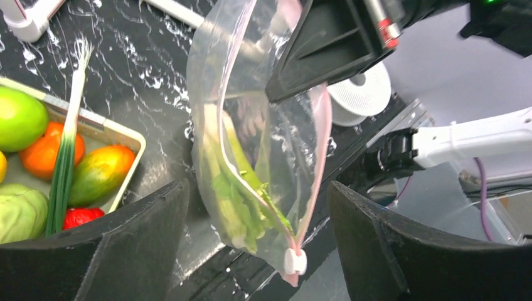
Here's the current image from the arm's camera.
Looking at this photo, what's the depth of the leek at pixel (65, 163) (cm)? 34.8
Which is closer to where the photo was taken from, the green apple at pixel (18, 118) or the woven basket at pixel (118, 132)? green apple
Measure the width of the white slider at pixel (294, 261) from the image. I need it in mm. 15
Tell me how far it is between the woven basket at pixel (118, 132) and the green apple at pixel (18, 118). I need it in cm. 10.9
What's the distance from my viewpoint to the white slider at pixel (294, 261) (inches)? 6.6
